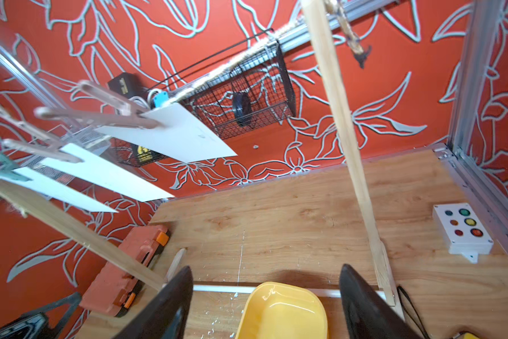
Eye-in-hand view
Prompt: What's the tool-frame vertical offset between the gripper's line and the pale clothespin at (x=129, y=109)? (in centimetres)
Response: Up: 5.4 centimetres

Prompt: What's the tool-frame vertical offset between the gripper's line and the yellow tray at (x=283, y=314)? (in centimetres)
Response: Down: 35.7 centimetres

Prompt: State the lateral offset of the yellow tray with respect to the gripper tips. (in centimetres)
Response: Right: 3.3 centimetres

Prompt: The pale clothespin at (x=129, y=109): left or right of the hand?
Response: Left

Prompt: How far must the end effector move forward until its tips are level with the pale clothespin at (x=129, y=109)? (in centimetres)
Response: Around 10.8 centimetres

Prompt: Project the fingertip-to-yellow tray vector onto the approach axis: how long is it? (in centimetres)
Response: Around 17.0 centimetres

